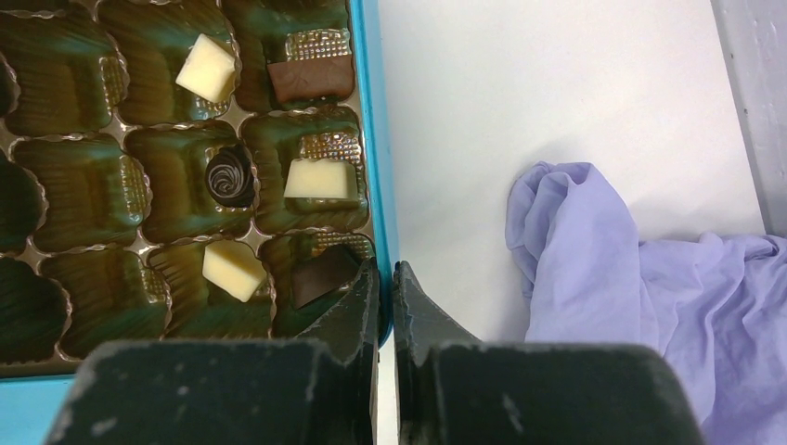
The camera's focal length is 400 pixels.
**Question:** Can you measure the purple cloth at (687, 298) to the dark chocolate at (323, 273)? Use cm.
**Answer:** Straight line: 22.6 cm.

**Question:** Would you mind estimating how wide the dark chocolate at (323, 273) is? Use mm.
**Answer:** I'd say 15 mm.

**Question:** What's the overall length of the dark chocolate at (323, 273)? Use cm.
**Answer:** 2.8 cm.

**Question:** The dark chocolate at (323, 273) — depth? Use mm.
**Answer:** 161 mm or so.

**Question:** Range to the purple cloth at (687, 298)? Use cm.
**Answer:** Maybe 24.3 cm.

